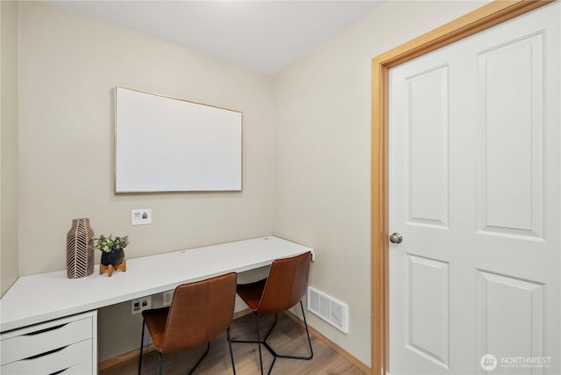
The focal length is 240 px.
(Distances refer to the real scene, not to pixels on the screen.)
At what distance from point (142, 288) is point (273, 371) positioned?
3.44ft

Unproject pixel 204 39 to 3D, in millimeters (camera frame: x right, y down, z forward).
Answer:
(-602, -1176, 1881)

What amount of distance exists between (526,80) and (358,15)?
1058 millimetres

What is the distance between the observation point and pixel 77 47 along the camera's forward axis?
1.59 meters

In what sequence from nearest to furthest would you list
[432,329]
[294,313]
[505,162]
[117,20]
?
[505,162] < [432,329] < [117,20] < [294,313]

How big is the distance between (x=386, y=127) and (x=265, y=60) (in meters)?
1.33

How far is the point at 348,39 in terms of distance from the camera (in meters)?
1.74

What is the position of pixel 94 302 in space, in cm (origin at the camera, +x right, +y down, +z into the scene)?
(-87, 53, 110)

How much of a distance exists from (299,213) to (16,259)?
1.90 meters

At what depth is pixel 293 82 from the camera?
2.26m

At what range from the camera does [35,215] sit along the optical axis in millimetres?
1461

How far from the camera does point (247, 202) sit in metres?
2.37

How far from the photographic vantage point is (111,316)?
1668 mm

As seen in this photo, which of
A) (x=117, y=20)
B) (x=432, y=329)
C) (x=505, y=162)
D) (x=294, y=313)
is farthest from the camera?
(x=294, y=313)

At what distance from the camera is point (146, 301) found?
1795mm

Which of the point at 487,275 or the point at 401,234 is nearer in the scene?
the point at 487,275

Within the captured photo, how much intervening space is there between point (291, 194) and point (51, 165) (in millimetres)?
1761

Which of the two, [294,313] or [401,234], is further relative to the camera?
[294,313]

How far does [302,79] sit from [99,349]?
2591mm

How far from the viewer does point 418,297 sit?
1.41 metres

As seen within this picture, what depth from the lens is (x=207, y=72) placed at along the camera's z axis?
2.11m

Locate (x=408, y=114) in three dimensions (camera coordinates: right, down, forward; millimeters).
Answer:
(780, -442, 1439)
